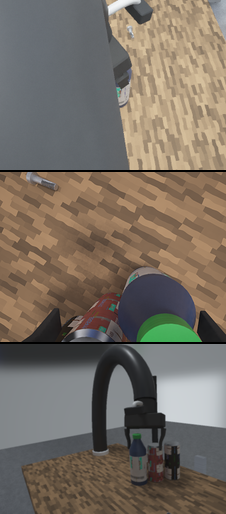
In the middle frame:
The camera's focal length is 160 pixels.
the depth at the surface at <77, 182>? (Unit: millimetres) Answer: 259 millimetres
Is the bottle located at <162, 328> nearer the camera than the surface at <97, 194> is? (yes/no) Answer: yes
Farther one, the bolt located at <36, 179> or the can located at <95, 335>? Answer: the bolt
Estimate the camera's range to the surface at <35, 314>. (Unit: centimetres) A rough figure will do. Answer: 27 centimetres
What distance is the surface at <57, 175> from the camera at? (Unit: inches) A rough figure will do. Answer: 10 inches
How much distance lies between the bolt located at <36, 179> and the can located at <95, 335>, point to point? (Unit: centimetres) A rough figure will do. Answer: 24 centimetres
